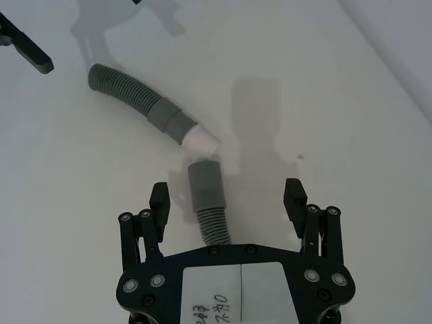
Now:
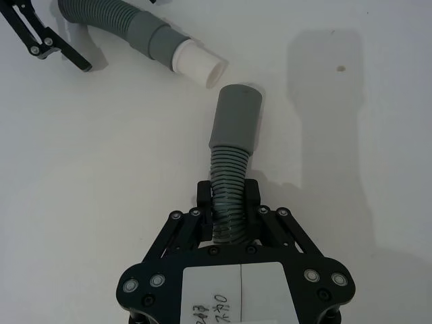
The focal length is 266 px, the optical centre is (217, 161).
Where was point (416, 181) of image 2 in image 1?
[348, 250]
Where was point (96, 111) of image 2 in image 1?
[108, 170]
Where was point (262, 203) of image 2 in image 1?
hidden
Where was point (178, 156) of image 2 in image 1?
[181, 218]
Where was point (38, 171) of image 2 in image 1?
[42, 218]
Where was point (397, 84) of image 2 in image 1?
[339, 180]
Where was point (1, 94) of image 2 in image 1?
[9, 139]
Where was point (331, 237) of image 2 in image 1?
hidden
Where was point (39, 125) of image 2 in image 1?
[48, 174]
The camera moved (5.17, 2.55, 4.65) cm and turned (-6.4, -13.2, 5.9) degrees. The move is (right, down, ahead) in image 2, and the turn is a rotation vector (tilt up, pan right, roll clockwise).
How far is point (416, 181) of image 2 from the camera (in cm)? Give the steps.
Same point in image 1: (348, 250)
Lens distortion: small
Corrected for the turn = (348, 250) rotated by (6.4, 13.2, -5.9) degrees = (438, 211)
Shift in y = 211 − 181 = 30 px
Pixels from centre = 211 − 161 = 50 px
Depth = (focal length × move down − pixels from centre × move ahead) / shift = (266 × 2.55 − 50 × 4.65) / 30 = (678.3 − 232.5) / 30 = 445.8 / 30 = 14.9 cm
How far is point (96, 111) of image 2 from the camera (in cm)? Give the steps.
Same point in image 1: (108, 170)
Lens distortion: small
Corrected for the turn = (108, 170) rotated by (6.4, 13.2, -5.9) degrees = (174, 148)
Shift in x = 174 − 96 = 78 px
Pixels from centre = 174 − 217 = -43 px
Depth = (focal length × move right − pixels from centre × move ahead) / shift = (266 × 5.17 − (-43) × 4.65) / 78 = (1375.22 − (-199.95)) / 78 = 1575.17 / 78 = 20.2 cm
